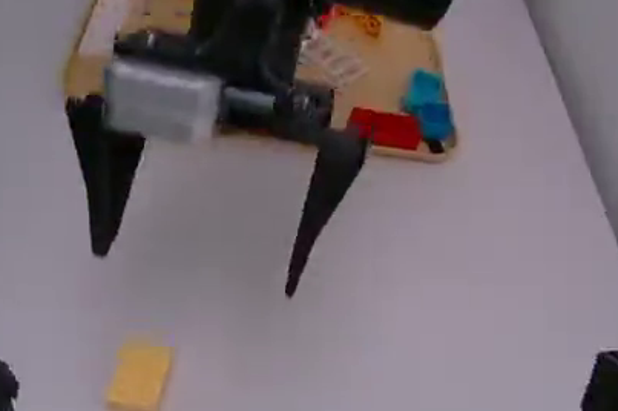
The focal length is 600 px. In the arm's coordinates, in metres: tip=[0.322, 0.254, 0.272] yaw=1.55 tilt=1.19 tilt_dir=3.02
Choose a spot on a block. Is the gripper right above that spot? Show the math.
Block: at (138, 381)
Going straight down, the gripper lands: below the image
Offset right in the image ≈ -0.038 m
Offset up in the image ≈ 0.118 m
Image right, in the arm's axes = (cos(yaw), sin(yaw)) = (cos(1.55), sin(1.55)) = (0.021, 1.000)
Image up, in the arm's axes = (-sin(yaw), cos(yaw)) = (-1.000, 0.021)
Move = offset right × image right + offset up × image up = -0.038 × (0.021, 1.000) + 0.118 × (-1.000, 0.021) = (-0.119, -0.036) m
Target = tip + move = (0.322, 0.254) + (-0.119, -0.036) = (0.203, 0.218) m
Distance to move = √((-0.119)² + (-0.036)²) = 0.124 m
Lined up (within 0.02 m)? 0.124 ≥ 0.02, so no
